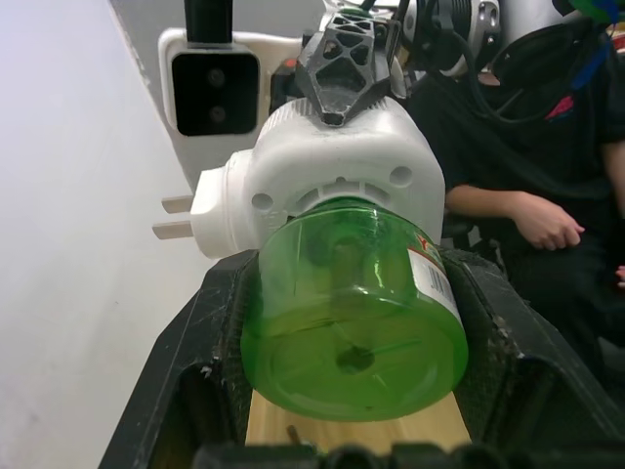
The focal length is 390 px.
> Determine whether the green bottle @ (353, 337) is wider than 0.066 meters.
No
